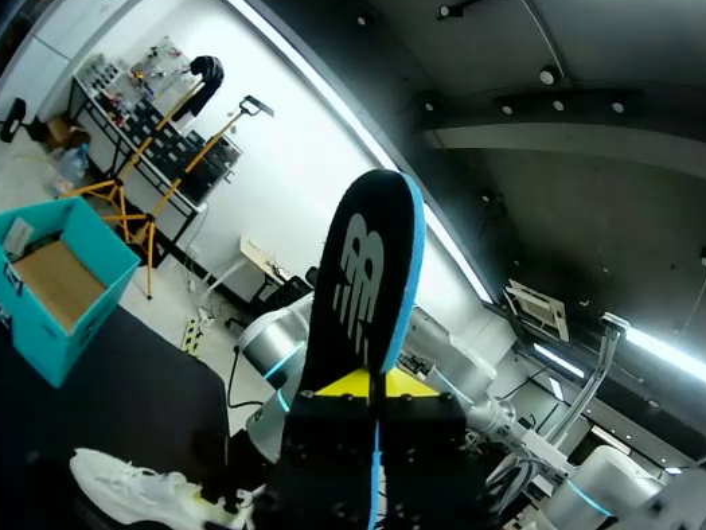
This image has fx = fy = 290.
The point at (529, 232) appears at a camera distance of 12.3 ft.
Along the camera's viewing axis, the point at (588, 341) is 11.0 ft out.
A straight line from the point at (541, 300) to the point at (474, 331) would be 6.1 ft long.
Comparing how far the point at (474, 331) and the point at (589, 351) are from the camera, the farther is the point at (474, 331).
With the point at (439, 117) set to zero depth, the point at (533, 424) sits at 4.4 ft.
The point at (541, 300) is at a depth of 11.6 ft.
